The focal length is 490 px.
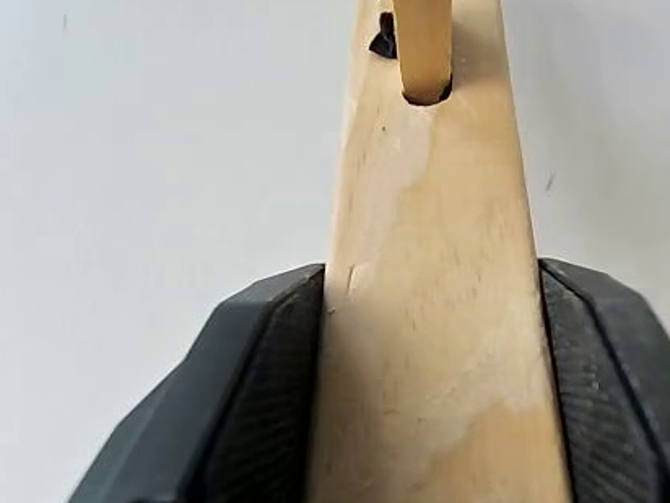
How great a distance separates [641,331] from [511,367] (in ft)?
0.065

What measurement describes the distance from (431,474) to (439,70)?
0.073m

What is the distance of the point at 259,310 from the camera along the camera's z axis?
0.238 feet

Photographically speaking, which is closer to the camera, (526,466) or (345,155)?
(526,466)

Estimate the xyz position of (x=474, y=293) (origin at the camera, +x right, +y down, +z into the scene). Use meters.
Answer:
(0.023, 0.007, 0.080)

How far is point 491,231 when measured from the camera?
0.085 m

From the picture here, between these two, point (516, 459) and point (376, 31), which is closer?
point (516, 459)

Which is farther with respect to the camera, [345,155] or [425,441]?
[345,155]

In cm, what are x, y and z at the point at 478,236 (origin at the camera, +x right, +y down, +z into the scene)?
(2.6, -0.3, 8.5)

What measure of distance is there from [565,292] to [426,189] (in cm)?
3.2

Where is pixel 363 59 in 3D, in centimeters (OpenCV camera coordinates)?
(0.6, -4.2, 10.7)

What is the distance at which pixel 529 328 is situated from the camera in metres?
0.075

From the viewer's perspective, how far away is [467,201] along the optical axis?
88mm

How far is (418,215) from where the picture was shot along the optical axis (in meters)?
0.089

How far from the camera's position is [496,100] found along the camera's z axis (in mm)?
95

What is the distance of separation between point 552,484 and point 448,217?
0.046 metres

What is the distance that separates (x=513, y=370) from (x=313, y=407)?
0.107 ft

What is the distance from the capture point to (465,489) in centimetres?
6.9

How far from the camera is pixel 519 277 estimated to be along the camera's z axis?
3.12 inches

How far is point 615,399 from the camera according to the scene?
57mm
